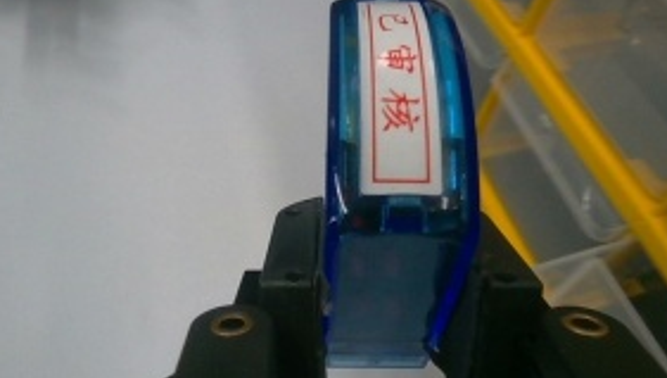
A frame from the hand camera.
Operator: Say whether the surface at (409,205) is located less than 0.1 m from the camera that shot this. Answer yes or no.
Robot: Yes
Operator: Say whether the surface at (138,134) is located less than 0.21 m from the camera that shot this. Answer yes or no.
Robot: No
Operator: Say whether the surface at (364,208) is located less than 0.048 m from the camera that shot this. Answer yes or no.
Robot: No
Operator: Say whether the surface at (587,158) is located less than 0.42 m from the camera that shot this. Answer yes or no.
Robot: Yes
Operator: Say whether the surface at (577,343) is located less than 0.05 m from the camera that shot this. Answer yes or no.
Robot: No
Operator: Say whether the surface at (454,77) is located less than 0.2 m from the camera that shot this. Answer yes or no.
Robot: Yes
